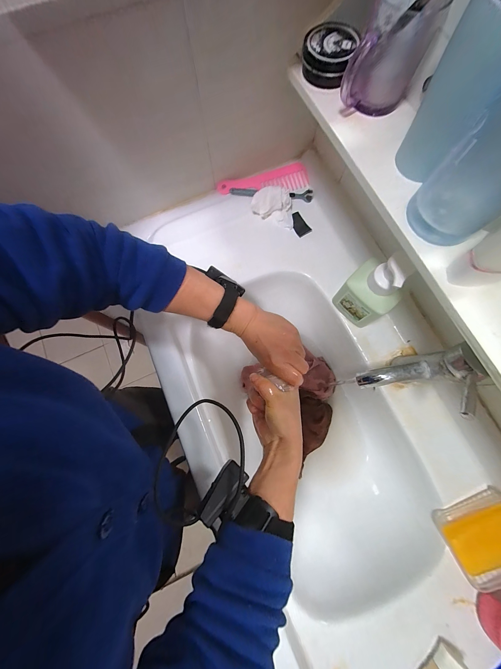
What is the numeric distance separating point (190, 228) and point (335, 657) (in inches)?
31.69

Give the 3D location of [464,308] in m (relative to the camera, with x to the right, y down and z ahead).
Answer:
(0.221, -0.027, 0.254)

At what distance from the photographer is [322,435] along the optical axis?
0.56 meters

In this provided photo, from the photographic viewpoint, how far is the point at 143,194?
1.797 feet

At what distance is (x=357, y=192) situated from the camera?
1.632ft

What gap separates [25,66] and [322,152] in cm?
47.9

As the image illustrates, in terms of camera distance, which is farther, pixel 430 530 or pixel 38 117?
pixel 430 530

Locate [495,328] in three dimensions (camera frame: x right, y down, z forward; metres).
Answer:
(0.248, -0.007, 0.249)

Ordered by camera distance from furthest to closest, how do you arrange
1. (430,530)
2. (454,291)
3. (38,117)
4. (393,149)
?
1. (430,530)
2. (38,117)
3. (393,149)
4. (454,291)

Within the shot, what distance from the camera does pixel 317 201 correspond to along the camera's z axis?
560 mm

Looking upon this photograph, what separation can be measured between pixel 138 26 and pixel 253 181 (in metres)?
0.33

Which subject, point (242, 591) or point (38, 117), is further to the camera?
point (38, 117)

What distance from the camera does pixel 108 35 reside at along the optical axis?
0.26 metres

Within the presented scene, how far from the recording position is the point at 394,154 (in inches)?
11.71

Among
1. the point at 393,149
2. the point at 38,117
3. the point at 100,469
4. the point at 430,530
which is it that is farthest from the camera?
the point at 430,530

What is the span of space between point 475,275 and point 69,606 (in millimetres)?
440

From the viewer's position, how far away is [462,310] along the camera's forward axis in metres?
0.25

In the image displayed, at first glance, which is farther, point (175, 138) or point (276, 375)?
point (175, 138)

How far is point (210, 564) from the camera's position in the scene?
26.0 cm

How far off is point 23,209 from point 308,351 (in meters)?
0.55

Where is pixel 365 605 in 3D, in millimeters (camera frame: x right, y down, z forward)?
(188, 443, 402)

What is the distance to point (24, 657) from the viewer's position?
5.18 inches

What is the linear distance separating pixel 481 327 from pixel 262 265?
15.89 inches
